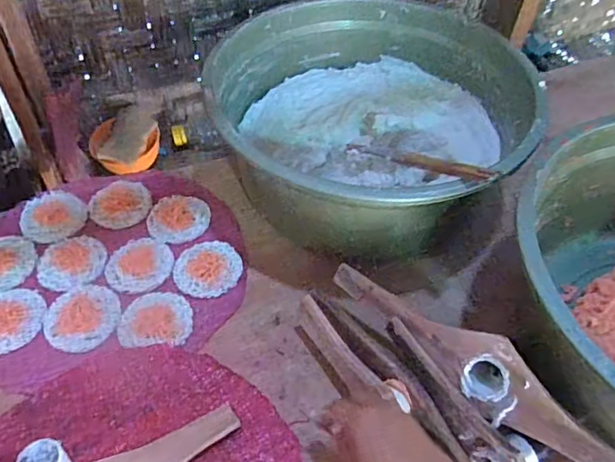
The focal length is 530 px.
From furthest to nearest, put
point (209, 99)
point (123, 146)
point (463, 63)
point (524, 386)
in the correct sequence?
point (123, 146), point (463, 63), point (209, 99), point (524, 386)

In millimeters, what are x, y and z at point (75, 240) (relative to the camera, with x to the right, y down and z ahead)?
(-294, 12, 673)

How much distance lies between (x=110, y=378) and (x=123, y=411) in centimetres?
4.1

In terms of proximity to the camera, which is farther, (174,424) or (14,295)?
(14,295)

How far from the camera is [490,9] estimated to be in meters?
0.998

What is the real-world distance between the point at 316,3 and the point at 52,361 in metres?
0.581

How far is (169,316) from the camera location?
0.605 meters

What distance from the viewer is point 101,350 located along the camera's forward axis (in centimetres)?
58.0

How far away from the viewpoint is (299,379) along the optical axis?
0.568 metres

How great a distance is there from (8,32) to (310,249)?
0.468 m

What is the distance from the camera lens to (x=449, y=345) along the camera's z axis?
1.705 feet

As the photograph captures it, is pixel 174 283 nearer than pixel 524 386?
No

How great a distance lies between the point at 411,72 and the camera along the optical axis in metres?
0.812

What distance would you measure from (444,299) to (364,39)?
0.421 metres

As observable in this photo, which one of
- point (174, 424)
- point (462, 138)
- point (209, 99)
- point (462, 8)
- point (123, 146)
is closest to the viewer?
point (174, 424)

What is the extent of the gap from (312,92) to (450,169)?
28.9cm

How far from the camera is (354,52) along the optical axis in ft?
2.716

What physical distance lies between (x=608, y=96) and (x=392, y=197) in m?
0.554

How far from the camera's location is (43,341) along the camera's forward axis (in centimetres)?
58.9

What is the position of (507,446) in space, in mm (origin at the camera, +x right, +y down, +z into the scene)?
(170, 182, 461)

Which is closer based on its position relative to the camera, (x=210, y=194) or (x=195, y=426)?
(x=195, y=426)

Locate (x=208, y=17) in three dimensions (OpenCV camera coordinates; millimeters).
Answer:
(-160, -342, 831)

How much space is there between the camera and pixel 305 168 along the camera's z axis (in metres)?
0.727
